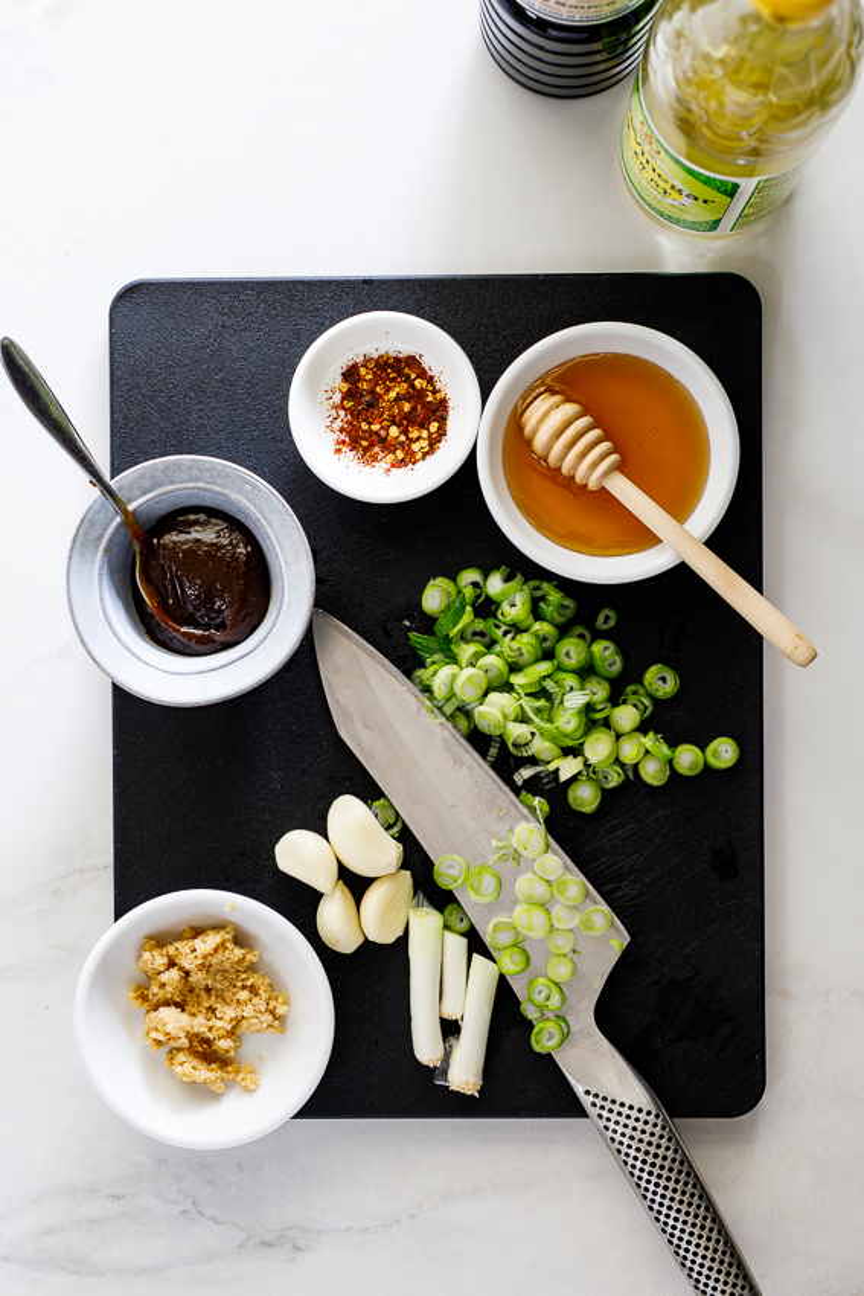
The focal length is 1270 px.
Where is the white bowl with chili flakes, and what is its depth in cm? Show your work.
Pixel: (384, 407)
Endpoints: (294, 442), (473, 371)
Size in pixels = √((473 - 294)² + (442 - 371)²) = 193 px
True size ≈ 7.9 cm
Distance = focal length × true size / size in pixels = 1270 × 7.9 / 193 = 52.0 cm
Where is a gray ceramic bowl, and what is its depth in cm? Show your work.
Pixel: (116, 595)
Endpoints: (125, 686), (250, 473)
Size in pixels = √((250 - 125)² + (686 - 473)²) = 247 px
True size ≈ 9.4 cm
Distance = focal length × true size / size in pixels = 1270 × 9.4 / 247 = 48.3 cm
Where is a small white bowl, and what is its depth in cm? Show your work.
Pixel: (593, 346)
Endpoints: (502, 526), (709, 371)
Size in pixels = √((709 - 502)² + (526 - 371)²) = 259 px
True size ≈ 10.4 cm
Distance = focal length × true size / size in pixels = 1270 × 10.4 / 259 = 51.0 cm
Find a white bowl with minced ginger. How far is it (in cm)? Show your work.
Pixel: (197, 1066)
Endpoints: (78, 984), (328, 1060)
Size in pixels = √((328 - 78)² + (1060 - 984)²) = 261 px
True size ≈ 10.6 cm
Distance = focal length × true size / size in pixels = 1270 × 10.6 / 261 = 51.6 cm
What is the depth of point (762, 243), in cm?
54.0
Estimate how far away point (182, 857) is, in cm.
54.6
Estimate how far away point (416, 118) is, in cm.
54.4
